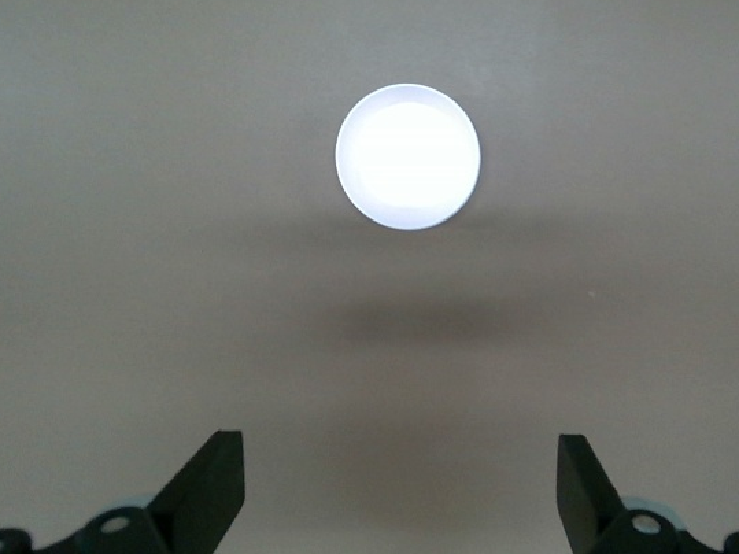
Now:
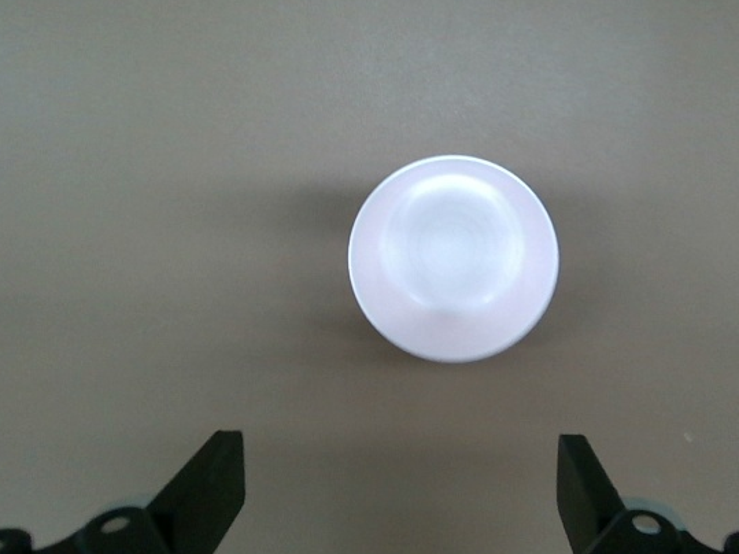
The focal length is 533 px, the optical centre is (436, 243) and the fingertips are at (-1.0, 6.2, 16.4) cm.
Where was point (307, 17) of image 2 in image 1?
out of view
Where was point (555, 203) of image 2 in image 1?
[482, 122]
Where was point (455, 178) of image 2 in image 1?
[408, 102]
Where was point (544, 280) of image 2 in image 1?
[472, 176]
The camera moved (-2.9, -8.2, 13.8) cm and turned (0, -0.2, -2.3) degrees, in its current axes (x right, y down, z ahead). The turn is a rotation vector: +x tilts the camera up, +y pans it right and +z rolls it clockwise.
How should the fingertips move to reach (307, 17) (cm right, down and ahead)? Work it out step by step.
Same point in image 1: out of view, so can't triangulate
Estimated depth ≈ 31.6 cm
Right of the camera = (x - centre x) · depth / focal length = (307 - 436) · 31.6 / 533 = -7.6 cm
Down from the camera = (y - centre y) · depth / focal length = (17 - 243) · 31.6 / 533 = -13.4 cm
From the fingertips = (right, down, depth) - fingertips = (-7.6, -13.4, 31.6) - (-1.0, 6.2, 16.4) = (-6.6, -19.6, 15.2) cm
Would the fingertips close on that exact spot? no
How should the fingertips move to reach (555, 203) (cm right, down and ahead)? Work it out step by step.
Same point in image 1: (482, 122)
Lens distortion: small
Without the rotation = (482, 122) rotated by (0, 0.2, 2.3) degrees = (489, 124)
Parallax in y = 124 - 203 = -79 px
Pixels from centre = 124 - 243 = -119 px
Depth = (focal length · move down - pixels from centre · move ahead) / parallax = (533 · (-8.2) - (-119) · 13.8) / (-79) = (-4370.6 - (-1642.2)) / (-79) = -2728.4 / (-79) = 34.5 cm
Right of the camera = (x - centre x) · depth / focal length = (555 - 436) · 34.5 / 533 = 7.7 cm
Down from the camera = (y - centre y) · depth / focal length = (203 - 243) · 34.5 / 533 = -2.6 cm
From the fingertips = (right, down, depth) - fingertips = (7.7, -2.6, 34.5) - (-1.0, 6.2, 16.4) = (8.7, -8.8, 18.1) cm
Would the fingertips close on that exact spot? no
